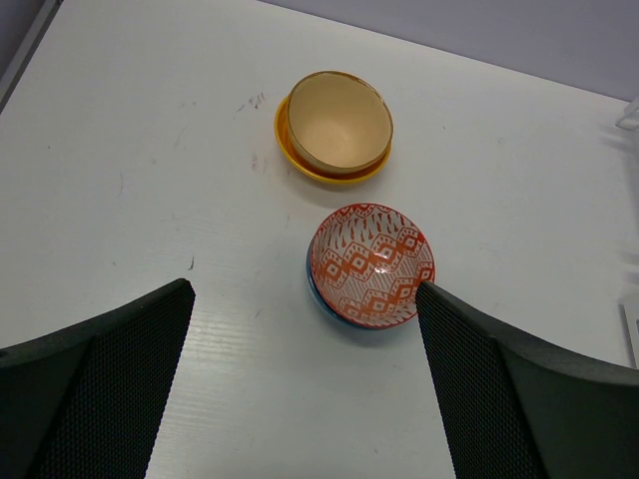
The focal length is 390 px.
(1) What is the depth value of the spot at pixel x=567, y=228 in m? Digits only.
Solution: 0.489
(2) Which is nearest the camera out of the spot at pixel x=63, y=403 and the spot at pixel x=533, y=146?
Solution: spot at pixel x=63, y=403
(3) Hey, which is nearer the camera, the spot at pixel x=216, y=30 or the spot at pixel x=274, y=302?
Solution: spot at pixel x=274, y=302
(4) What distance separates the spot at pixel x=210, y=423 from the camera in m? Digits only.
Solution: 0.330
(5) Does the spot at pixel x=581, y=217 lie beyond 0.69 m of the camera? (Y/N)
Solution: N
